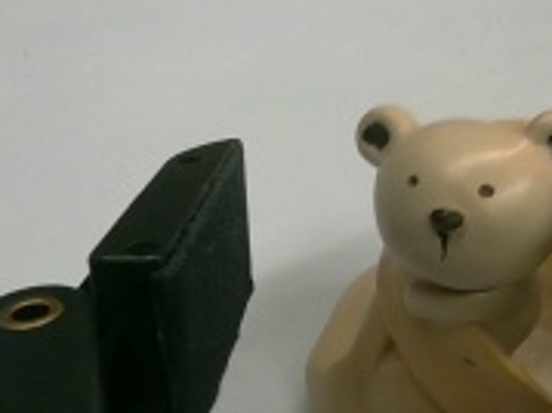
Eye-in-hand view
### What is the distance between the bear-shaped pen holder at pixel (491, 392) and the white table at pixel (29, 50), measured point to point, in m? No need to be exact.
0.20 metres or so.

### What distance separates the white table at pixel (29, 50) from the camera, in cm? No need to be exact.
About 25 centimetres.

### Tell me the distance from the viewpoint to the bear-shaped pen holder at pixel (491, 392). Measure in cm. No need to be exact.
10 centimetres.

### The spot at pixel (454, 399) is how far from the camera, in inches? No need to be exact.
I'd estimate 4 inches.

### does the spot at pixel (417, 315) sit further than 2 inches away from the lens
Yes

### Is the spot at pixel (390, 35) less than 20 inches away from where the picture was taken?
Yes

